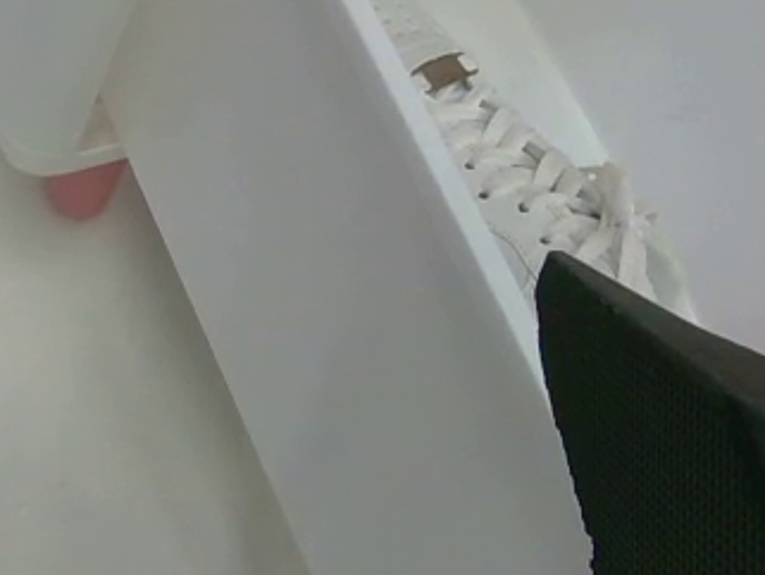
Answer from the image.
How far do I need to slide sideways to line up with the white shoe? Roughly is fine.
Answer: Right 10 centimetres.
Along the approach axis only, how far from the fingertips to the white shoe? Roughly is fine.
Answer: 11 centimetres.
